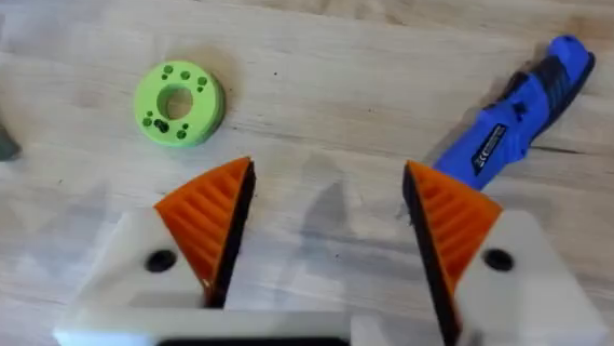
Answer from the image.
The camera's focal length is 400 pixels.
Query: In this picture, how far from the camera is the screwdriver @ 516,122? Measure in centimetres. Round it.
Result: 34 centimetres
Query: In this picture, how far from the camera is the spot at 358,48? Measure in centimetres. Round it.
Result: 40 centimetres
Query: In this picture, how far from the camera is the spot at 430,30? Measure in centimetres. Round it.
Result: 39 centimetres
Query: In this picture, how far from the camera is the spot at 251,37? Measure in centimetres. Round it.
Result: 42 centimetres
